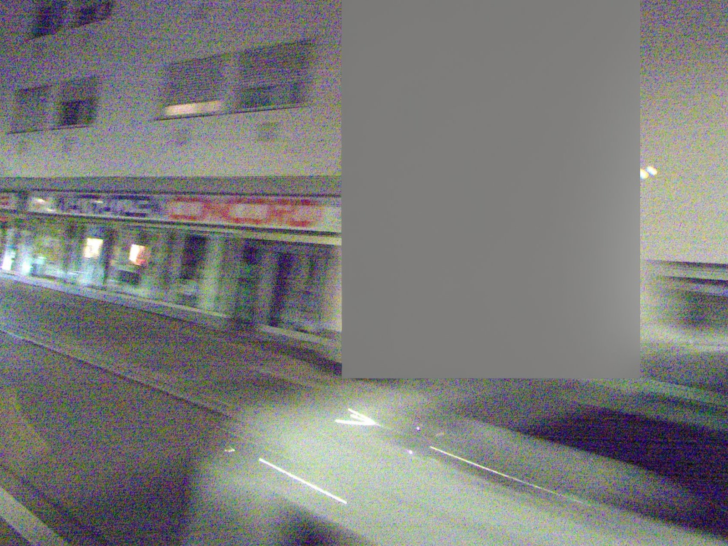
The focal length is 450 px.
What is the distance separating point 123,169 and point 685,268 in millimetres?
11814

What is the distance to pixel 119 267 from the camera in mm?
13574

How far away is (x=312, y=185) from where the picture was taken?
9.08 metres

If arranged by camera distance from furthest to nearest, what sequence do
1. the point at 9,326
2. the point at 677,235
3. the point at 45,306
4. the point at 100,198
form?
the point at 100,198
the point at 45,306
the point at 9,326
the point at 677,235

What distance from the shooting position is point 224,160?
9.76 metres

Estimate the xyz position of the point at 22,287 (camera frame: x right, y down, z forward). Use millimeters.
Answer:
(-10613, 453, 14409)

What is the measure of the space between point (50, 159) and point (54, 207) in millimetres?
2645

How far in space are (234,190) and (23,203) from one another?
421 inches

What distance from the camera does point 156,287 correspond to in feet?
42.9

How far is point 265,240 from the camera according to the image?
10835 millimetres

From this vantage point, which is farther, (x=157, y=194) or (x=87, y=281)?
(x=87, y=281)

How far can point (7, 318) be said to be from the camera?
8.57 meters

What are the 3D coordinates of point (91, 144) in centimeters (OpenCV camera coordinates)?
(-717, -325, 1221)

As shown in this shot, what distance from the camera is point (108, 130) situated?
39.1 feet

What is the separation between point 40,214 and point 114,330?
31.9 feet

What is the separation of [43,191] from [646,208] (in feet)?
58.9

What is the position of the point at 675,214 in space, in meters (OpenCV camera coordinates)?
(3.62, -0.66, 5.09)

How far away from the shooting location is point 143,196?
511 inches

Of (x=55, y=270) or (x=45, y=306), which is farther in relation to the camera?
(x=55, y=270)

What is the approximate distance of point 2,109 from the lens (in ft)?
48.8

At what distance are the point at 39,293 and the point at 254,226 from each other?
7.44 metres

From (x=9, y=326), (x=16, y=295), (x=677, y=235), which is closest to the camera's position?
(x=677, y=235)
